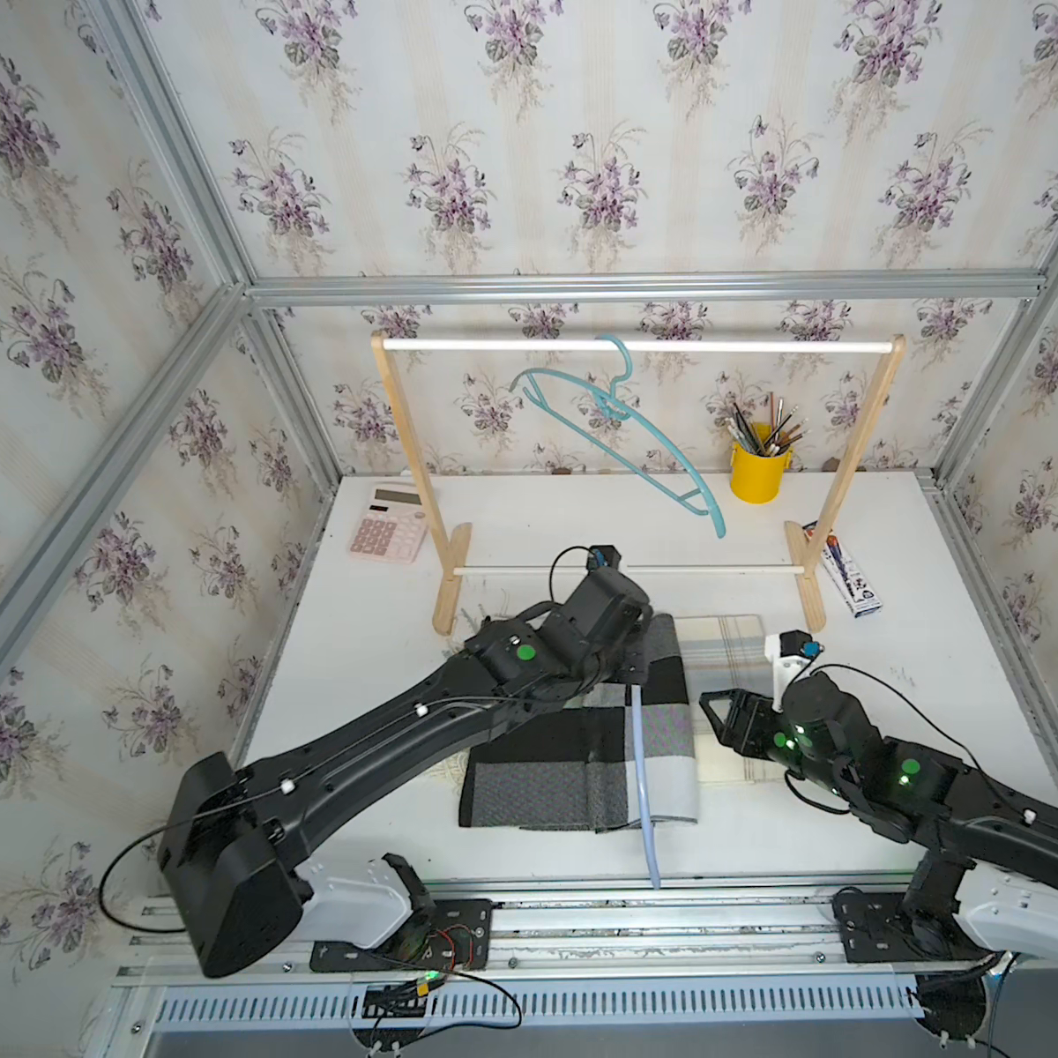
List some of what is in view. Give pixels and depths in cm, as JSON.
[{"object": "teal clothes hanger", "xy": [684, 501], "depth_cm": 82.1}, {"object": "blue white pencil box", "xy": [860, 597], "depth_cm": 104.5}, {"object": "yellow pencil cup", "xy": [756, 479], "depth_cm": 116.7}, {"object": "pink calculator", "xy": [390, 525], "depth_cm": 112.9}, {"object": "pencils in cup", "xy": [782, 431], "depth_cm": 114.1}]
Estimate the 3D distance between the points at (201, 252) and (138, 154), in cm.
13.1
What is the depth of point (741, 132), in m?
0.847
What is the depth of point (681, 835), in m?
0.815
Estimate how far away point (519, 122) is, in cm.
83.2
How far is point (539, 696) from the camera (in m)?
0.522
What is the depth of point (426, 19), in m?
0.743
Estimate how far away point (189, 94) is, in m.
0.788
